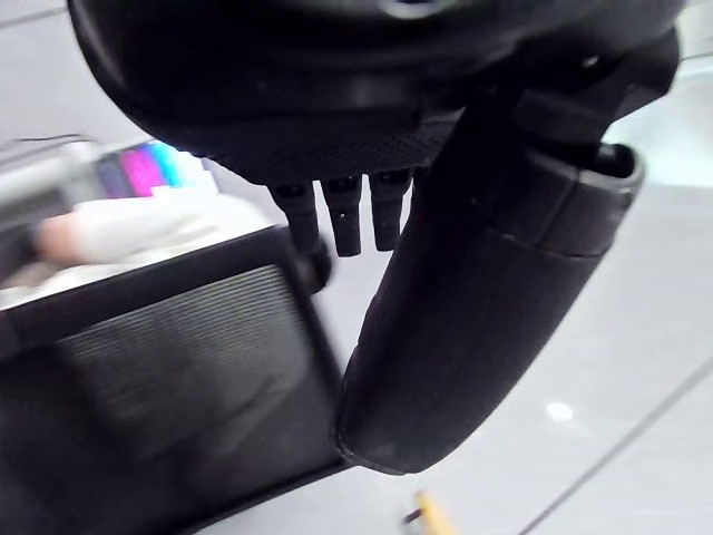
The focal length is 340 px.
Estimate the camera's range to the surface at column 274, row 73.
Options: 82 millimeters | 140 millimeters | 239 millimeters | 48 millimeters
48 millimeters
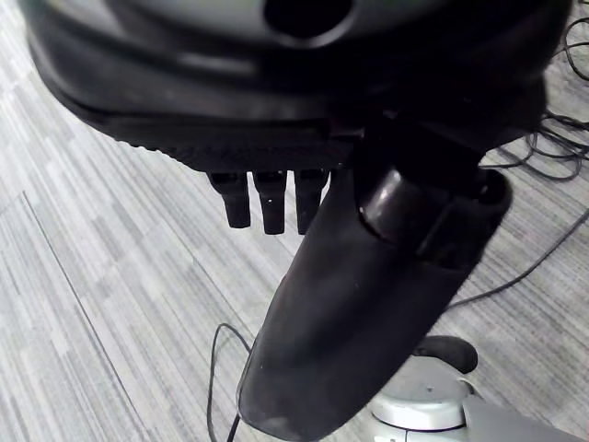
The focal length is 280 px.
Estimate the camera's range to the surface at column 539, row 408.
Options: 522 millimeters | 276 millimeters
522 millimeters
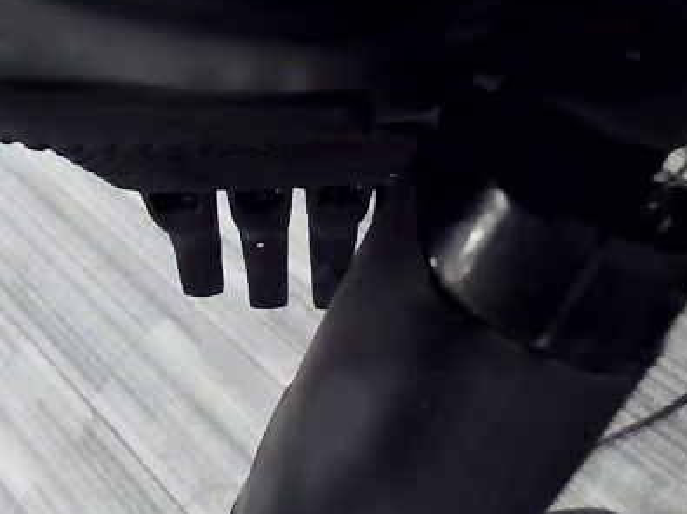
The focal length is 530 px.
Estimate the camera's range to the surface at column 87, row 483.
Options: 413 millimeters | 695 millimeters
695 millimeters
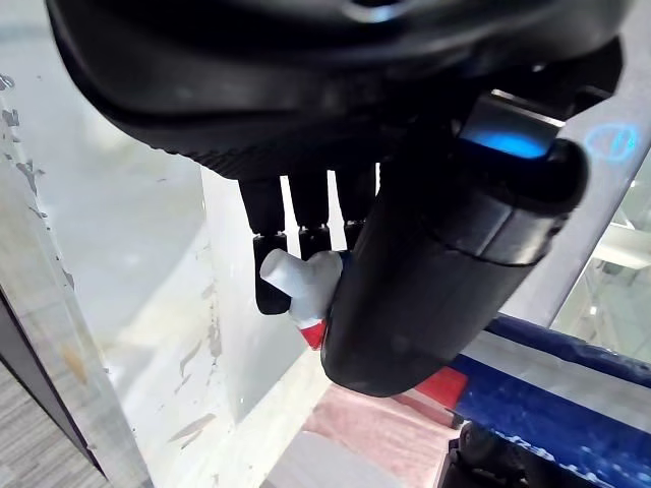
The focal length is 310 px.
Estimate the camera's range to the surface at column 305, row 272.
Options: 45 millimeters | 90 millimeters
90 millimeters
